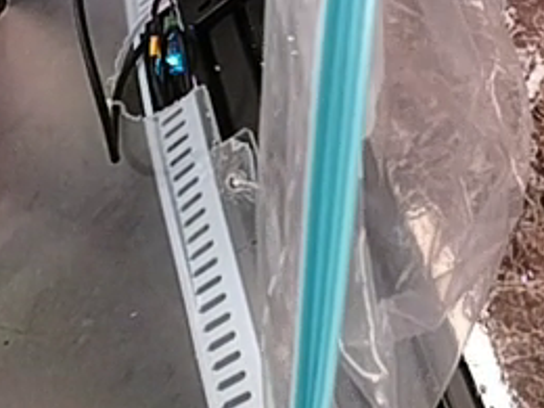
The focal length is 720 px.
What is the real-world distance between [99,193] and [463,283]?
0.869 feet

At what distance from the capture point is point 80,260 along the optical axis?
446mm

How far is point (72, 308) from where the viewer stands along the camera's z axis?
435 millimetres

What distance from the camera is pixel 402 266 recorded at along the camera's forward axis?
26.4 centimetres

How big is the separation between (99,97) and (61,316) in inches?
6.06

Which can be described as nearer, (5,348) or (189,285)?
(189,285)

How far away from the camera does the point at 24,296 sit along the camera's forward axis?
47.0 cm

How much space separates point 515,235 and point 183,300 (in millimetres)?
180

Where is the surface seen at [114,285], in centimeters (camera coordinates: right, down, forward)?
(-9.3, 4.9, 41.7)

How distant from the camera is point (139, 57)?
1.595ft

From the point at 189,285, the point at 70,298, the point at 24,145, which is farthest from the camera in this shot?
the point at 24,145

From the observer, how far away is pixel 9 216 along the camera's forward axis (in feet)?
1.699

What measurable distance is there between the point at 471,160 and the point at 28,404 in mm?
319

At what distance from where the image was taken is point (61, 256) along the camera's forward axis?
0.460m

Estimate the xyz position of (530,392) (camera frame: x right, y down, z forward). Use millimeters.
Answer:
(98, 73, 256)

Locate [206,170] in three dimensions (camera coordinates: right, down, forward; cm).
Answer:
(-3.7, -1.9, 40.2)

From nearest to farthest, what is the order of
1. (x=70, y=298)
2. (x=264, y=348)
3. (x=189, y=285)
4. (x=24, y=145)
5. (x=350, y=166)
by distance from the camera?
(x=350, y=166) < (x=264, y=348) < (x=189, y=285) < (x=70, y=298) < (x=24, y=145)

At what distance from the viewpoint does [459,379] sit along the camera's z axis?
275 mm

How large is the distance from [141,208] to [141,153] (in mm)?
39

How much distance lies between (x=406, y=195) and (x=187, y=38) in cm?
24.2

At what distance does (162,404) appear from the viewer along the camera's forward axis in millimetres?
363

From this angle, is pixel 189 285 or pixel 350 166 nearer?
pixel 350 166

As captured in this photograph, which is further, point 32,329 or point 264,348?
point 32,329
